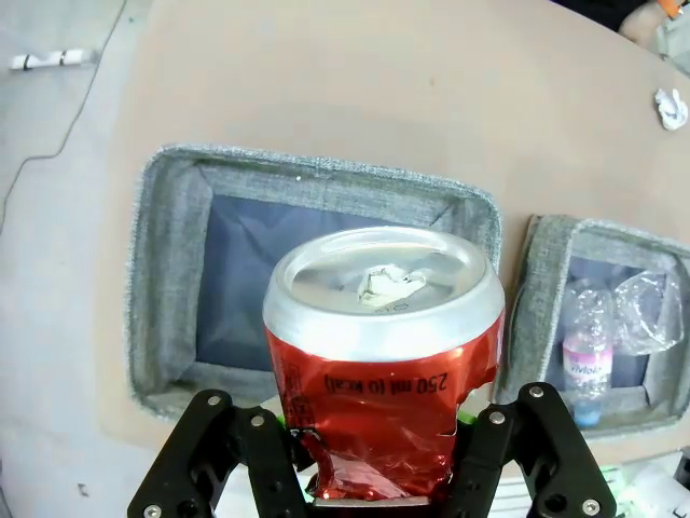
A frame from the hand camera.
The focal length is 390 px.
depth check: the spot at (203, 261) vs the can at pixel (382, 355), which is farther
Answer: Looks like the spot at (203, 261).
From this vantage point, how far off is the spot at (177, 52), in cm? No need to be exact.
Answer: I'd estimate 34 cm.
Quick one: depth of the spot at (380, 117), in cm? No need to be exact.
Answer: Somewhere near 36 cm.
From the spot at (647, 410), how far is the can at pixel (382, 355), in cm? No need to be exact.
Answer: roughly 54 cm
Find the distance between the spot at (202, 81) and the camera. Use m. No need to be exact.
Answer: Maybe 0.34 m.
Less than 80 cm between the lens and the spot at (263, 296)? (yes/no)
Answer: yes
